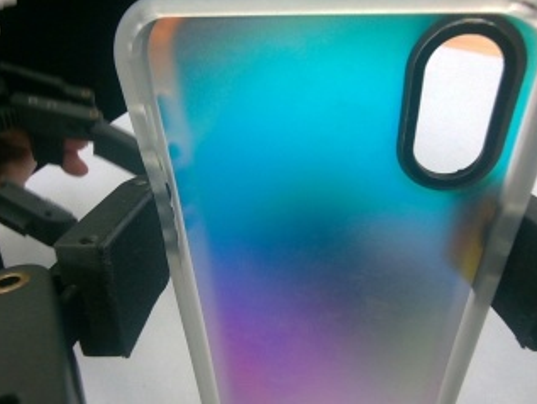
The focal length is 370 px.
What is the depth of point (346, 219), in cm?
8.2
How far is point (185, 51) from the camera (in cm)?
6.7
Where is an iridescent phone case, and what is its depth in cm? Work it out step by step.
Location: (339, 246)
Edges: (158, 200), (525, 200)
Span in pixels = 525 - 158 = 367 px
Actual span ≈ 7.7 cm
Depth = focal length · actual span / span in pixels = 370 · 7.7 / 367 = 7.8 cm
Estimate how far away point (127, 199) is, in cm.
8.3
